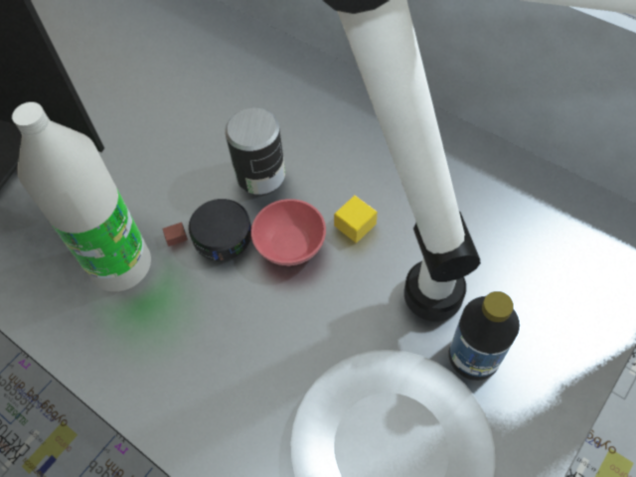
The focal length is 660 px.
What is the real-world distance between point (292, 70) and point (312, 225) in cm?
31.1

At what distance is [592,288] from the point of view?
2.837 ft

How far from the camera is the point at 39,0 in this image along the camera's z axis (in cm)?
120.0

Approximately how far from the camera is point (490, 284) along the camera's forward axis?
0.873m

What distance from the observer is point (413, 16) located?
979 mm

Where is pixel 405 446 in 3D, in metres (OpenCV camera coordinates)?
(0.101, 0.241, 0.767)

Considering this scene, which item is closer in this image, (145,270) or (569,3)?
(569,3)

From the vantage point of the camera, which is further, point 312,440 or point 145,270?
point 145,270

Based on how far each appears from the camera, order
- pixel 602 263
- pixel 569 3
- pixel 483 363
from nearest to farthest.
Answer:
pixel 569 3 < pixel 483 363 < pixel 602 263

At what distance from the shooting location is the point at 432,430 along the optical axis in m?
0.775

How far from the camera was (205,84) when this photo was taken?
3.526 ft

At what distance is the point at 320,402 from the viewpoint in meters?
0.785

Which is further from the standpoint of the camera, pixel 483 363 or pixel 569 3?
pixel 483 363

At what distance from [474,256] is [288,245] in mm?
281

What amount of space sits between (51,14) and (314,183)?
2.029 ft

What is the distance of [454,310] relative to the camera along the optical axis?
83.1 cm

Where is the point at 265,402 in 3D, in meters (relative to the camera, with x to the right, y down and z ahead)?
(-0.064, 0.201, 0.802)

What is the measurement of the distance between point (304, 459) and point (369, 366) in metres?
0.135

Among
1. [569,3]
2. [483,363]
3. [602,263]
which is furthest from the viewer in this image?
[602,263]

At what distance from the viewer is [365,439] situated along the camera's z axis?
77.2 centimetres

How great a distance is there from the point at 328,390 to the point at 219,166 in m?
0.386

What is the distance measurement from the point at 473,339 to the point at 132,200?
530mm

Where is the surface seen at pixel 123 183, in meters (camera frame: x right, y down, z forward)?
(-0.292, -0.083, 0.979)
